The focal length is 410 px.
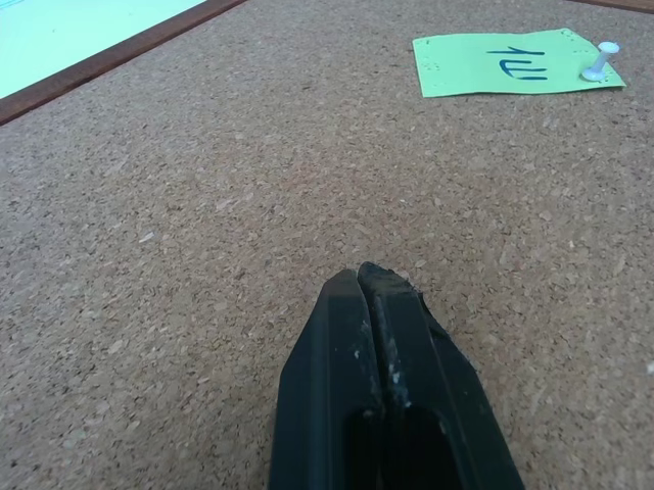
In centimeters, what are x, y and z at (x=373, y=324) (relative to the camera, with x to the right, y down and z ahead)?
(0.9, 1.4, 7.6)

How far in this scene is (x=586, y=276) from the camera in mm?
105

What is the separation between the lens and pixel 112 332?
0.344 feet

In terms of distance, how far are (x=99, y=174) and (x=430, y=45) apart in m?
0.154

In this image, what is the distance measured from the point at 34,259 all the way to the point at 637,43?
0.255 meters

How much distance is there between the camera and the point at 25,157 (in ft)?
0.505

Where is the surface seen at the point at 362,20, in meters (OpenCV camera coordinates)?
(0.019, -0.120, 0.206)

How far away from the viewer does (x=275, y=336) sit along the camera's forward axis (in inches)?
3.98

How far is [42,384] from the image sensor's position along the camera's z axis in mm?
97

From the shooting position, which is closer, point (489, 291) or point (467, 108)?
point (489, 291)

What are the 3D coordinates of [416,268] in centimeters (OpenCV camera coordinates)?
(2.5, 0.6, 11.0)

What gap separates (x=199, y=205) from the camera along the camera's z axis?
0.131 m

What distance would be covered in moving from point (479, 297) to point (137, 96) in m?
0.165

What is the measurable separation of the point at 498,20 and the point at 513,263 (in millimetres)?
152

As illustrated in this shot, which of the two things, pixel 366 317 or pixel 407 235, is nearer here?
pixel 366 317

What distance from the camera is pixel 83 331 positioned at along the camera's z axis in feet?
0.346

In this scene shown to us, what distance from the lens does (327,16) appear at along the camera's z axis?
0.213 metres

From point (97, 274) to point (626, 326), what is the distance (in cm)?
14.3

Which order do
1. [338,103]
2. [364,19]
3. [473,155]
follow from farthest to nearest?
[364,19] → [338,103] → [473,155]

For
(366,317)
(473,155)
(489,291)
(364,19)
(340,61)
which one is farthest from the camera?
(364,19)

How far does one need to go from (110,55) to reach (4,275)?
0.138 meters

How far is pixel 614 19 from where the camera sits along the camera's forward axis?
0.190 metres

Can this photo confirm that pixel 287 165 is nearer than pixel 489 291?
No
